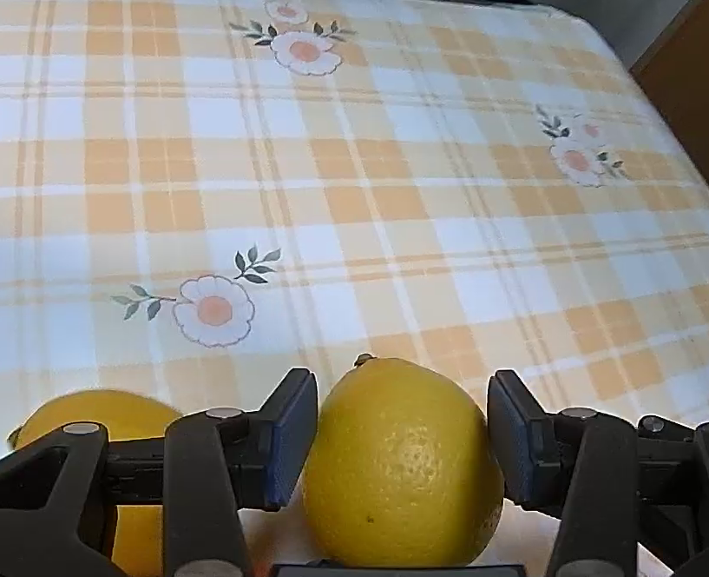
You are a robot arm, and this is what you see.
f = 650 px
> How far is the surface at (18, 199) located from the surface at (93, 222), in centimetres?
~3.4 cm
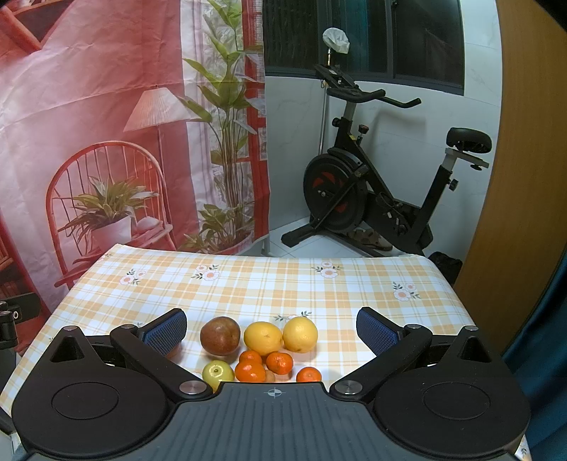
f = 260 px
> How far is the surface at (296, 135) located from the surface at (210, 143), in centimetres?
~82.0 cm
